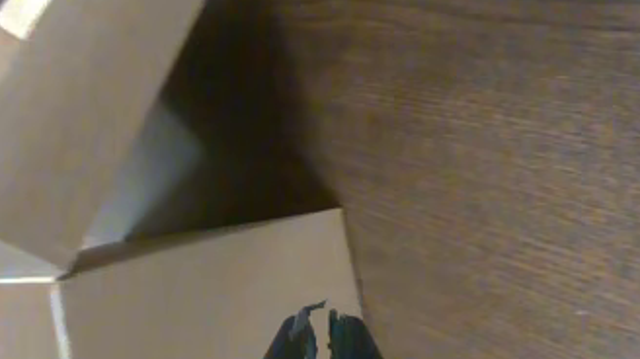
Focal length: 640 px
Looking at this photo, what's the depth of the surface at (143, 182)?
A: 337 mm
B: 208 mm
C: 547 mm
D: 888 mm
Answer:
A
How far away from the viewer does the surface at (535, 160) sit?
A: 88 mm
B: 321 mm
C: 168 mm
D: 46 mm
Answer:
C
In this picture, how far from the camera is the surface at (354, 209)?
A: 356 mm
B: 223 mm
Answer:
B
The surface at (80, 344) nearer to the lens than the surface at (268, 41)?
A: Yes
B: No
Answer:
A
